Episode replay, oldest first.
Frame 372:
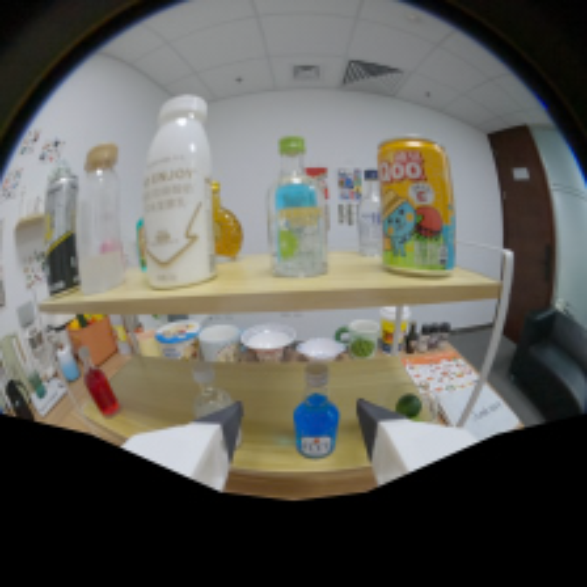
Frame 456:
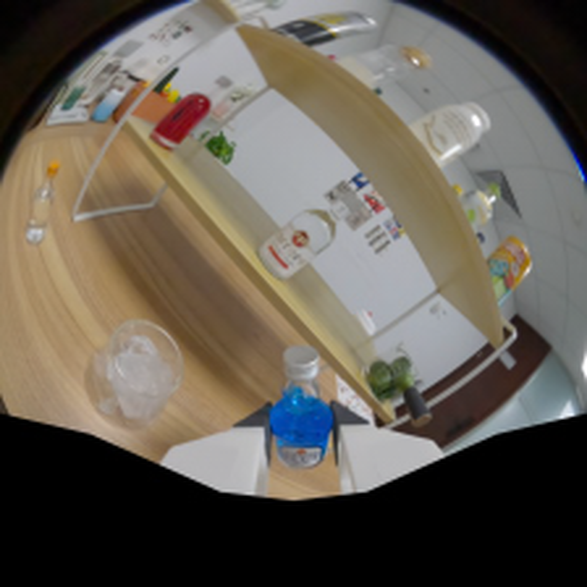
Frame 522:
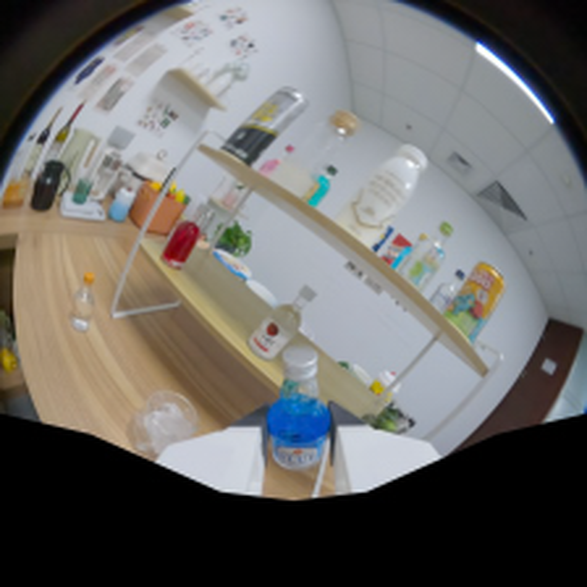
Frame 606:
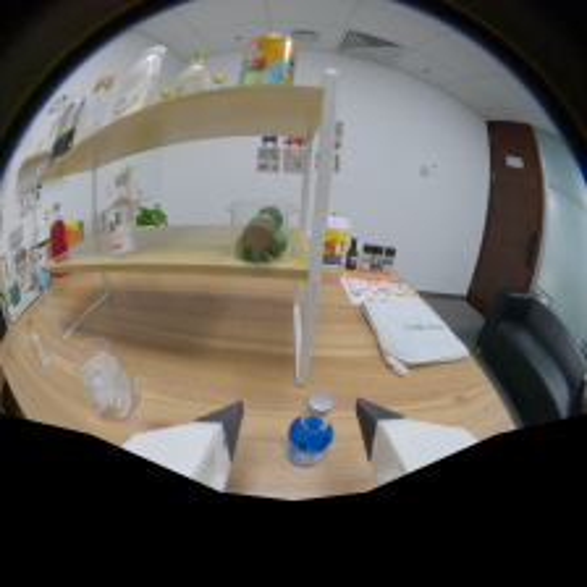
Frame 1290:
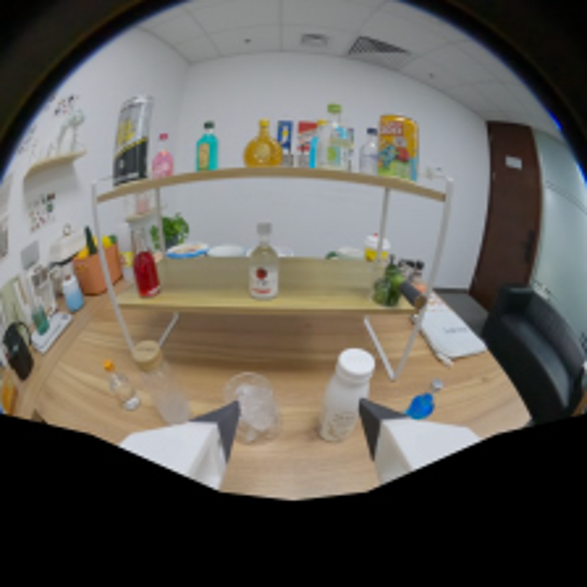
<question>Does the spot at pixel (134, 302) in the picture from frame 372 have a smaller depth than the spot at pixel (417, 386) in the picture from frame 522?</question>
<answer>yes</answer>
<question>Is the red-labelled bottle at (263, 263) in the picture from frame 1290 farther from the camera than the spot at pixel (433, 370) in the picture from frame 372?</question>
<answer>no</answer>
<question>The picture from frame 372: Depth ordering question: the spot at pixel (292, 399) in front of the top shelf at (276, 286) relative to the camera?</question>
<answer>no</answer>
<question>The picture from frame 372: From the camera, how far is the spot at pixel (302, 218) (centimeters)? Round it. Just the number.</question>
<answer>13</answer>
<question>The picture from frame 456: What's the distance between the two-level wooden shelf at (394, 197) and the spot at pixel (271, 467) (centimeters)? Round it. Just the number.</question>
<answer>39</answer>
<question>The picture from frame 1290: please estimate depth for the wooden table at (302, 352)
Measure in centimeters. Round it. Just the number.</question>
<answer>45</answer>
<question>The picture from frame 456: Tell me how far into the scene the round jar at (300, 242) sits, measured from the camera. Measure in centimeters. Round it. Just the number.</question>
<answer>18</answer>
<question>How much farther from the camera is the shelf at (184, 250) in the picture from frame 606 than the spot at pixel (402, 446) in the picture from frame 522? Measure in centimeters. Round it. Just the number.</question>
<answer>17</answer>
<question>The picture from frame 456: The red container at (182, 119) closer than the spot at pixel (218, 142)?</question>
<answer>yes</answer>
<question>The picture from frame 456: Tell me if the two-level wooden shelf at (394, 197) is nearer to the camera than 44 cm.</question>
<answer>yes</answer>
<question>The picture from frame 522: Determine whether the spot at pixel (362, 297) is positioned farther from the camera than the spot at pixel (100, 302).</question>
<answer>yes</answer>
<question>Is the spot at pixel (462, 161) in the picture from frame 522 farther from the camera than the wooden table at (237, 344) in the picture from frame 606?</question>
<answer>yes</answer>
